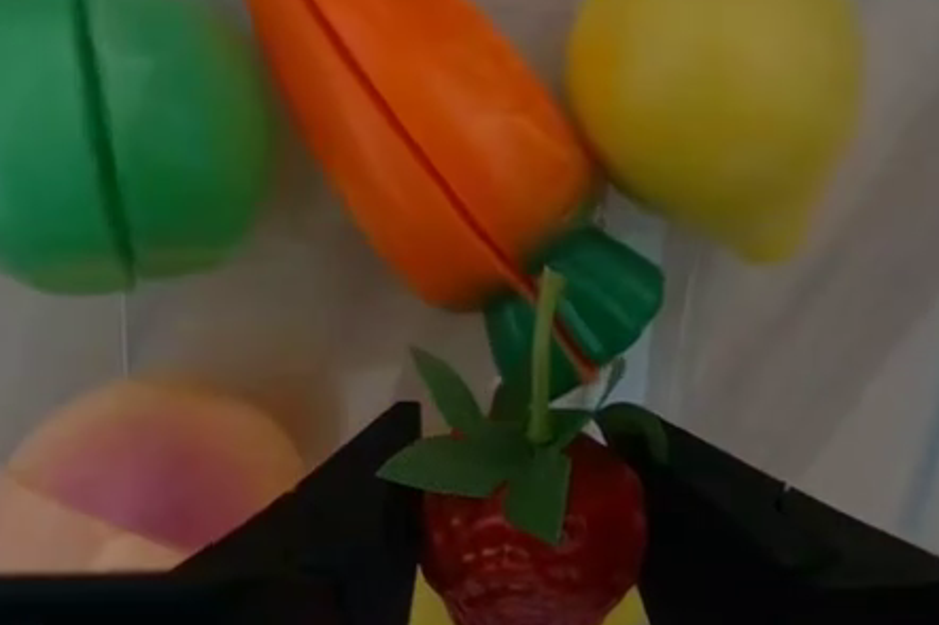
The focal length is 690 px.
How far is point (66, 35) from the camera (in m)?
0.079
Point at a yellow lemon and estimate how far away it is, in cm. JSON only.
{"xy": [719, 81], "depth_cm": 8.7}
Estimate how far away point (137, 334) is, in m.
0.136
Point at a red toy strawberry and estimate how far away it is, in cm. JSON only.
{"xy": [527, 560], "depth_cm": 7.8}
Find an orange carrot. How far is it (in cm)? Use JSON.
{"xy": [406, 107], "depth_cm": 8.8}
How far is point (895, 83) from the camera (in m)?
0.128
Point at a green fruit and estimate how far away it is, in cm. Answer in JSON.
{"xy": [90, 126], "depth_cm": 8.1}
